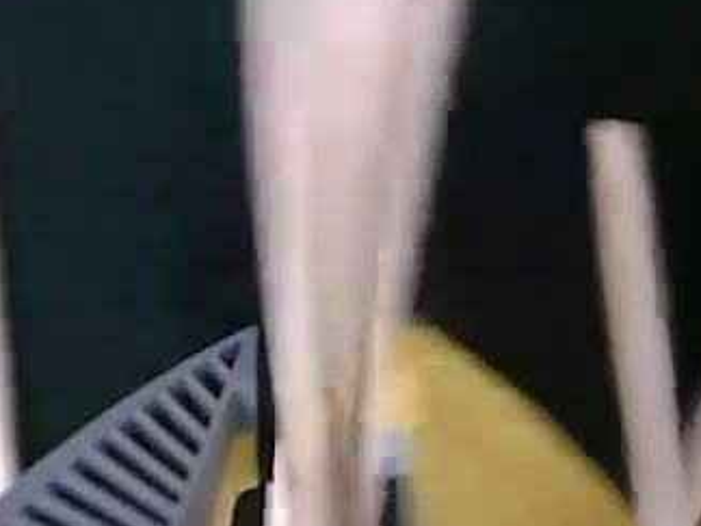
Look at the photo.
what depth is the spot at (554,100) at
9.5 centimeters

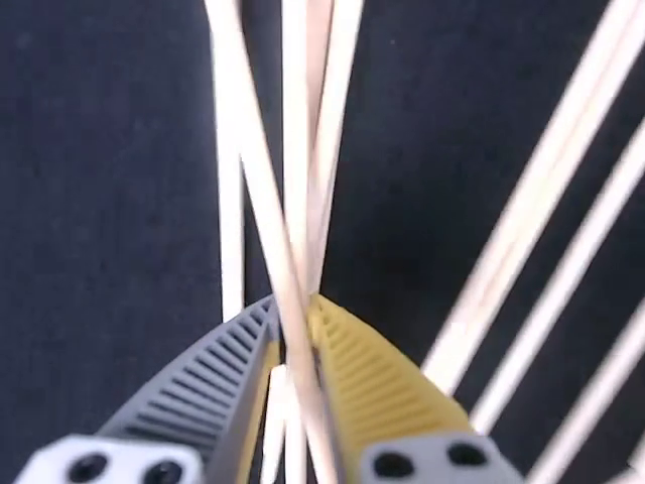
what depth is the spot at (337,244) at
12.8 centimeters

